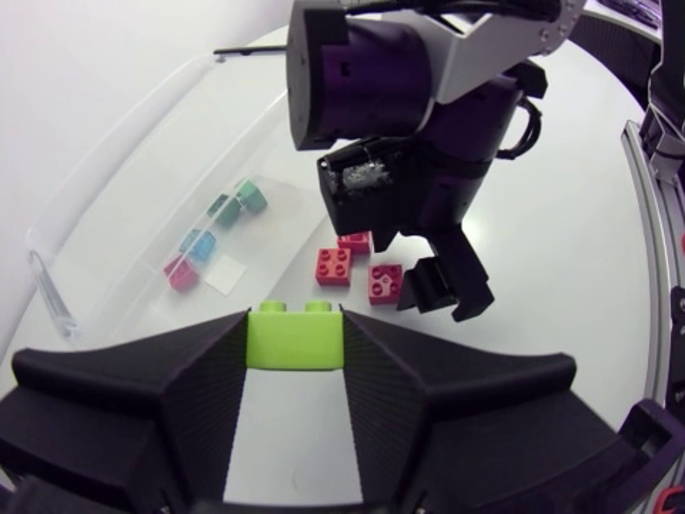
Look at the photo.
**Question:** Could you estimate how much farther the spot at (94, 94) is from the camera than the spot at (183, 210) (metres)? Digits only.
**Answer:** 0.260

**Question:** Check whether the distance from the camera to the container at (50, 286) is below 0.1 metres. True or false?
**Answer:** false

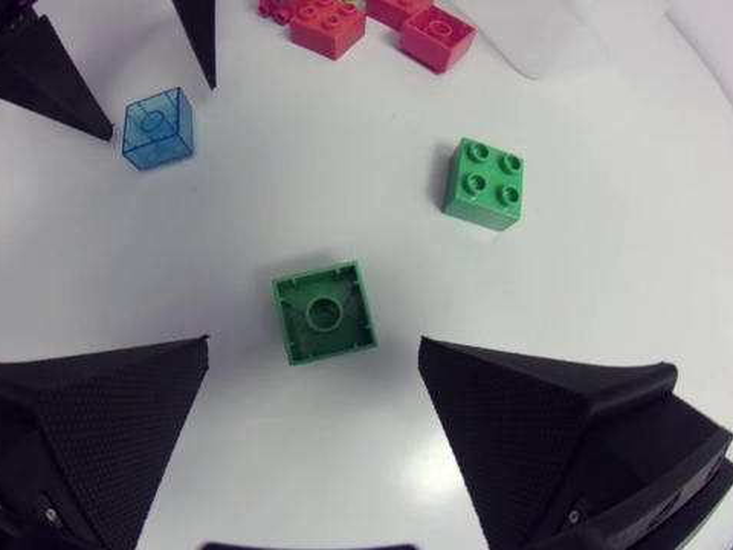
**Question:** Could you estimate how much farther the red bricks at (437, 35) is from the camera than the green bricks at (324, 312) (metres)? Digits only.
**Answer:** 0.025

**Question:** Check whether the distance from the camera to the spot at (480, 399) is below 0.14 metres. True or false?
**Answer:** true

